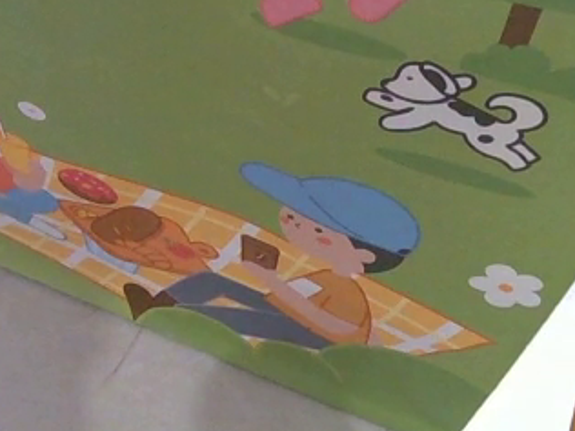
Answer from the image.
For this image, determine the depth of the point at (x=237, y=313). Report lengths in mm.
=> 188 millimetres
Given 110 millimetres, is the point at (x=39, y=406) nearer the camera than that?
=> No
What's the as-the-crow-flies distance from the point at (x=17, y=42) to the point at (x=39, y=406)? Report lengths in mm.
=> 114 millimetres
